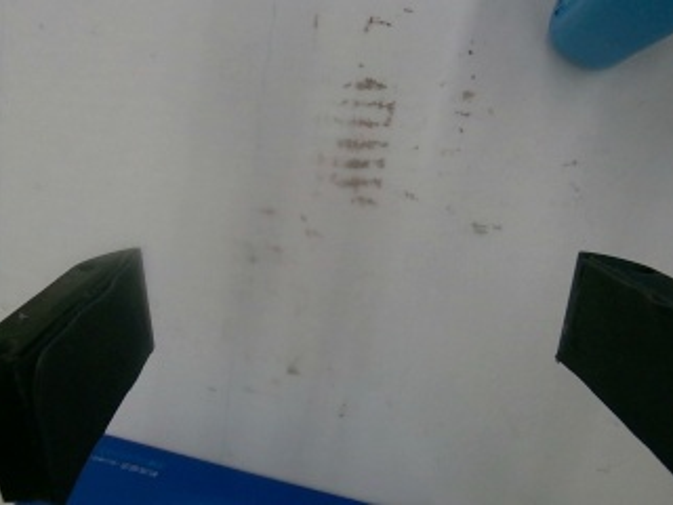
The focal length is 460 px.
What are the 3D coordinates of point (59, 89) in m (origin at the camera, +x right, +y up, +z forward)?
(-0.178, 0.105, 0.281)

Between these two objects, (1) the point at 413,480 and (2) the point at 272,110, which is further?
(1) the point at 413,480

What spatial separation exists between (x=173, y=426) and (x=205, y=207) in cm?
15.4

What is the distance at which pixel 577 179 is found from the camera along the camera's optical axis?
25.8 centimetres

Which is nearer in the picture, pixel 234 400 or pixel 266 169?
pixel 266 169

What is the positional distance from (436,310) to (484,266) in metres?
0.038

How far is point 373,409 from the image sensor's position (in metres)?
0.291

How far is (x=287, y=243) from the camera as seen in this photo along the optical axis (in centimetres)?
28.0

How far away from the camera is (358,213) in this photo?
10.76 inches

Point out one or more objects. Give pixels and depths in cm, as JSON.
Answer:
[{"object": "bottle", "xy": [621, 26], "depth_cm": 19.1}, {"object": "blue box", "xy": [211, 480], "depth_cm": 29.5}]

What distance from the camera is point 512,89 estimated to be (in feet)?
0.835

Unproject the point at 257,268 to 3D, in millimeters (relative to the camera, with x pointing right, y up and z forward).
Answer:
(-50, -10, 285)

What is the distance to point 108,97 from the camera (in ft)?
0.915

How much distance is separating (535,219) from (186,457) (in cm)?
27.3

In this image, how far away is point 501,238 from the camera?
267 millimetres

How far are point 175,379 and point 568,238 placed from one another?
0.260 meters

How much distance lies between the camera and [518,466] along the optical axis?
0.286 metres
